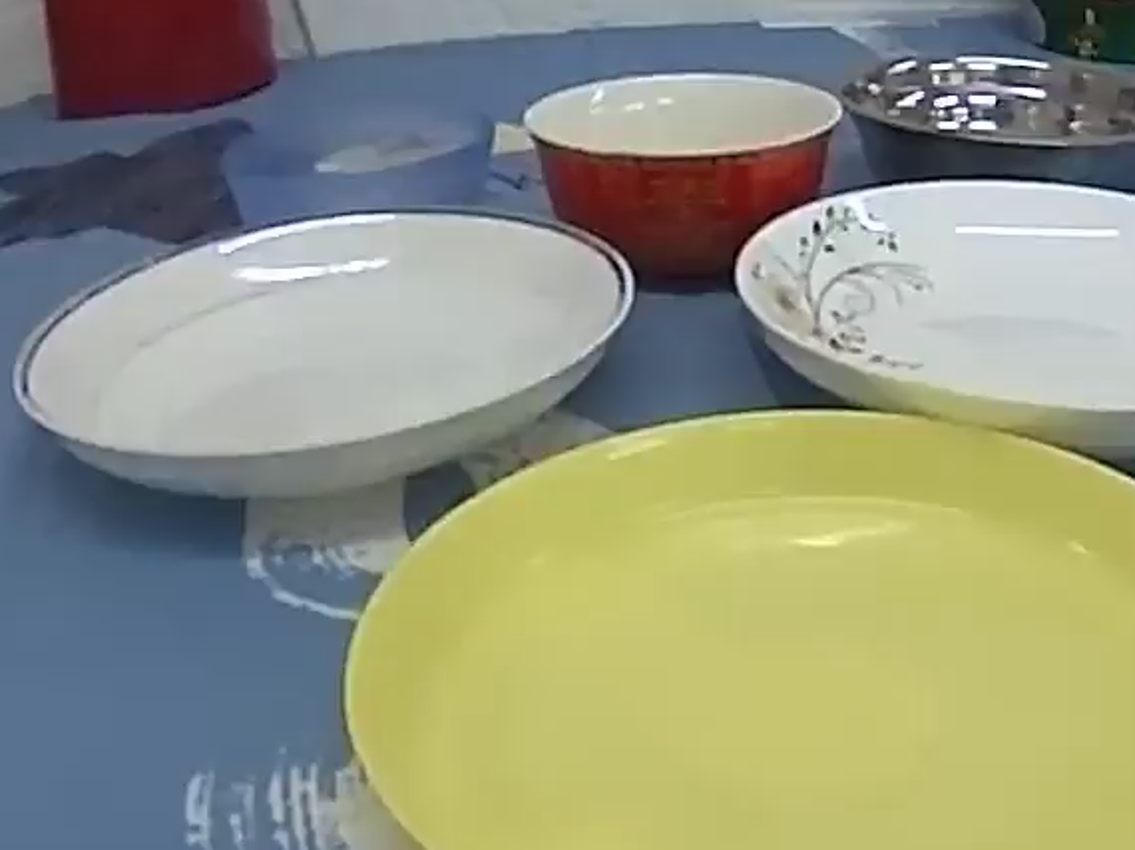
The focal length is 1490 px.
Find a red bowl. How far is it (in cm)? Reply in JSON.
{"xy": [668, 168], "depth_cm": 44.1}
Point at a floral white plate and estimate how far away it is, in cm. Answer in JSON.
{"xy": [1100, 321], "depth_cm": 45.0}
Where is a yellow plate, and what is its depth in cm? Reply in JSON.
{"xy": [757, 715], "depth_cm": 29.0}
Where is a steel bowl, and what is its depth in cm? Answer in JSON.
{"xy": [910, 132], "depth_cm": 50.0}
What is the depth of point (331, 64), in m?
0.844
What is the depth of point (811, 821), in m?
0.263
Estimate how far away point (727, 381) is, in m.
0.419
